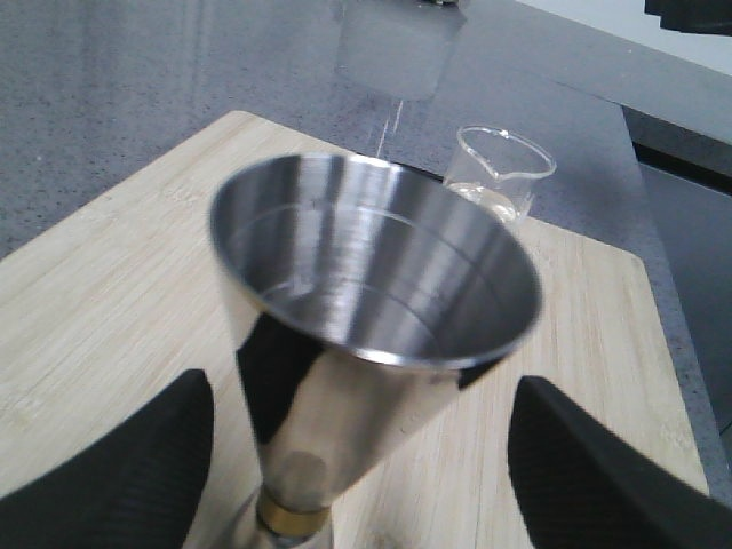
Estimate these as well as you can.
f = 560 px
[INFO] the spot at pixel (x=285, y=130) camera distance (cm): 36.9
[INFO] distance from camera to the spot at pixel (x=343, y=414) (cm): 7.2
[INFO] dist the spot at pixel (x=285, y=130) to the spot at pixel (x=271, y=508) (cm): 29.3
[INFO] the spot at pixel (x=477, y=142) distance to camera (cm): 28.7
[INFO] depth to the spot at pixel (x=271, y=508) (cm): 10.8
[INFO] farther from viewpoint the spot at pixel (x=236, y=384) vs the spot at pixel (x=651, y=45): spot at pixel (x=651, y=45)
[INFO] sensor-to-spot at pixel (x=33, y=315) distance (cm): 19.7
